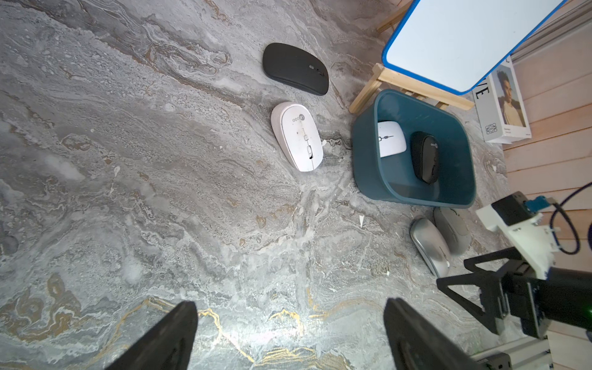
1. Viewing this photo on a small screen that starts at the top and scrolls down, which of the grey-white mouse seen at (x=426, y=236) or the white mouse seen at (x=293, y=124) comes into view last?
A) the grey-white mouse
B) the white mouse
A)
2. Nudge the dark mouse seen at (x=290, y=66) a little leftward in the picture: are the grey-white mouse seen at (x=426, y=236) and the dark mouse seen at (x=290, y=66) then closer together or further apart?
A) further apart
B) closer together
A)
3. If I tell a helper to swap the grey-white mouse seen at (x=426, y=236) with the white mouse seen at (x=293, y=124), in which direction would they carry the grey-white mouse seen at (x=426, y=236) across the image, left or right?
A) left
B) right
A)
4. A caption banner slides in from one edge of the photo. From which edge, bottom or top, must it come to cover the grey-white mouse seen at (x=426, y=236) before the white mouse seen at (x=293, y=124)?
A) top
B) bottom
B)
